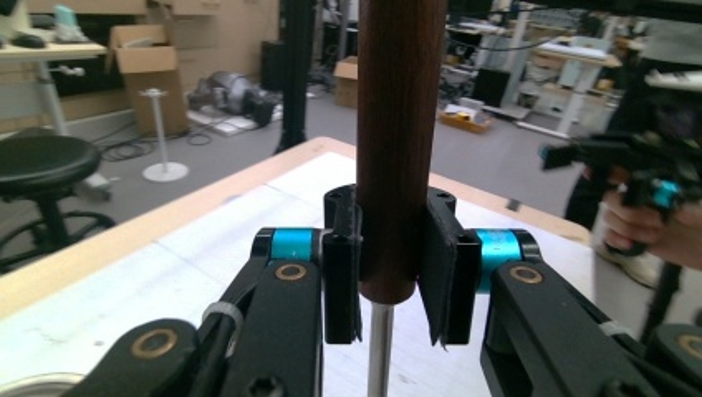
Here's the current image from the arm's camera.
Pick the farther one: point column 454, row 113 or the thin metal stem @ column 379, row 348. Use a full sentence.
Between point column 454, row 113 and the thin metal stem @ column 379, row 348, the object deeper in the scene is point column 454, row 113.
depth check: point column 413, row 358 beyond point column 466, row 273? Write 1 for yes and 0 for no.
1
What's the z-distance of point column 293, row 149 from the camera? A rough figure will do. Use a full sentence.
Point column 293, row 149 lies at roughly 78 cm from the camera.
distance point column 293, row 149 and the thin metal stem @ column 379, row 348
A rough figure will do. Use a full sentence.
The straight-line distance between point column 293, row 149 and the thin metal stem @ column 379, row 348 is 69 cm.
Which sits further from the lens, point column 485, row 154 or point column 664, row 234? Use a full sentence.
Given point column 664, row 234 and point column 485, row 154, the farther one from the lens is point column 485, row 154.
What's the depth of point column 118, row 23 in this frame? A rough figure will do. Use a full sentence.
Point column 118, row 23 is at a depth of 234 cm.
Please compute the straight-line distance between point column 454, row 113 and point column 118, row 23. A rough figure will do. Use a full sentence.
The direct distance between point column 454, row 113 and point column 118, row 23 works out to 256 cm.
